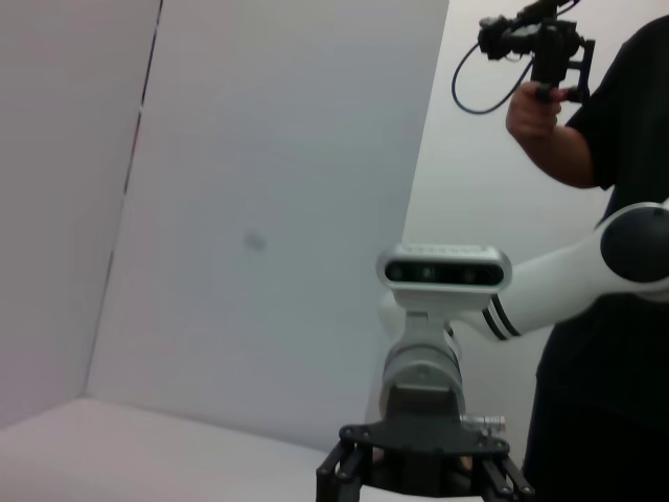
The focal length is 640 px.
I'm wondering how far the spot at x=323, y=40 is from the person at x=640, y=136. [centimeters] Leave out the unit.
=> 42.8
What's the distance from my viewpoint to the person at x=640, y=136 (centimeters)? Leave out the unit.
=> 81.7
Depth reading at the spot at x=72, y=284 (centimeters)? Leave out the unit.
=> 81.4
How far does the spot at x=133, y=452 lie from the point of view of this shot (centimeters)? Leave out the unit.
=> 72.4
In this image, is the spot at x=182, y=158 over 40 cm away from the camera? (Y/N)
=> Y
